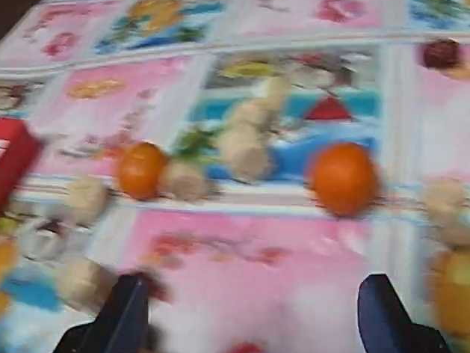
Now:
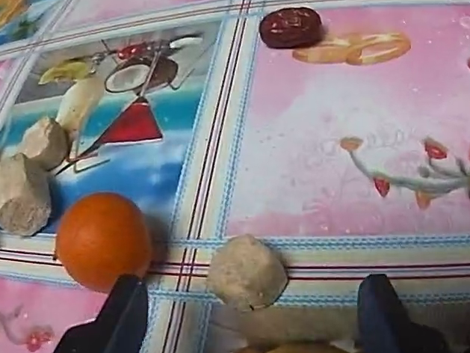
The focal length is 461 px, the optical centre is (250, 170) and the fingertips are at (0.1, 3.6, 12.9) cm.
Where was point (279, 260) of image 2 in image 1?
[466, 196]
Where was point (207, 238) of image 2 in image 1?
[407, 183]
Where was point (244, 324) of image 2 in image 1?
[444, 236]
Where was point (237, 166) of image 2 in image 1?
[419, 141]
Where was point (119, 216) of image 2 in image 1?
[366, 157]
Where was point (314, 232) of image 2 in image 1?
out of view
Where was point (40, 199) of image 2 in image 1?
[265, 155]
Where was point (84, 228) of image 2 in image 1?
[339, 169]
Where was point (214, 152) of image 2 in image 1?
[401, 132]
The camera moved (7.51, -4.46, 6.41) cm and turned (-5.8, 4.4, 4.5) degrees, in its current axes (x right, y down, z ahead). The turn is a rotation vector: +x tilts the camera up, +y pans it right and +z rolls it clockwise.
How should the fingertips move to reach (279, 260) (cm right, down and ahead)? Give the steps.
Same point in image 1: (466, 196)
Lens distortion: too large to triangulate
Depth by eye ≈ 13.7 cm
Right of the camera = (x − centre x) × depth ÷ focal length = (279 − 250) × 13.7 ÷ 461 = 0.9 cm
Down from the camera = (y − centre y) × depth ÷ focal length = (260 − 170) × 13.7 ÷ 461 = 2.7 cm
Offset = (right, down, depth) − fingertips = (0.9, 2.7, 13.7) − (0.1, 3.6, 12.9) = (0.8, -0.9, 0.8) cm
Between the fingers? maybe
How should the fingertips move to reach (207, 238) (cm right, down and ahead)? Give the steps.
Same point in image 1: (407, 183)
Lens distortion: small
Without the rotation = (407, 183) rotated by (5.8, -4.4, -4.5) degrees = (368, 126)
Shift in x = 368 − 207 = 161 px
Pixels from centre = 368 − 250 = 118 px
Depth = (focal length × move right − pixels from centre × move ahead) ÷ shift = (461 × 7.51 − 118 × 6.41) ÷ 161 = (3462.11 − 756.38) ÷ 161 = 2705.73 ÷ 161 = 16.8 cm
Right of the camera = (x − centre x) × depth ÷ focal length = (207 − 250) × 16.8 ÷ 461 = -1.6 cm
Down from the camera = (y − centre y) × depth ÷ focal length = (238 − 170) × 16.8 ÷ 461 = 2.5 cm
Offset = (right, down, depth) − fingertips = (-1.6, 2.5, 16.8) − (0.1, 3.6, 12.9) = (-1.7, -1.1, 3.9) cm
Between the fingers? no
